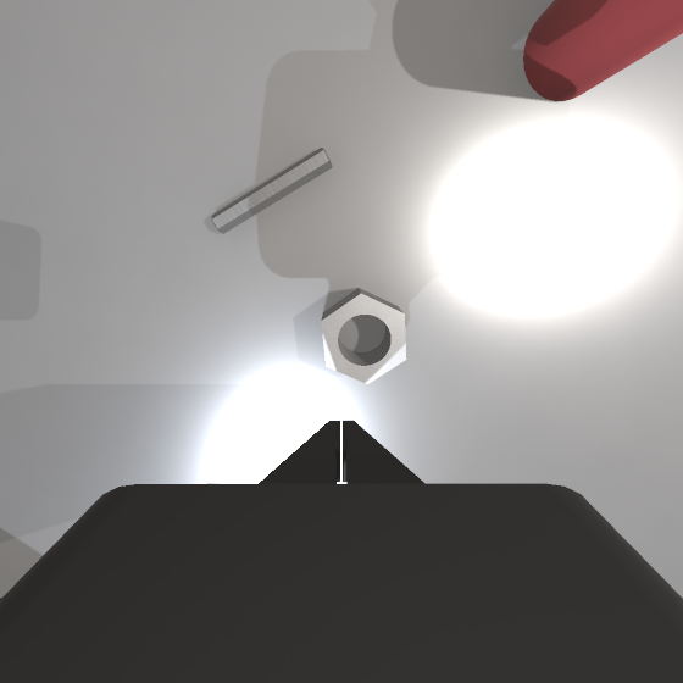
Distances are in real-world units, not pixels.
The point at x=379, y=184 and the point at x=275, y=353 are 98 millimetres apart.
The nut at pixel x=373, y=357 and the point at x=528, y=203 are 104 millimetres apart.
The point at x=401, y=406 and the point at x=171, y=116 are 179 millimetres apart.
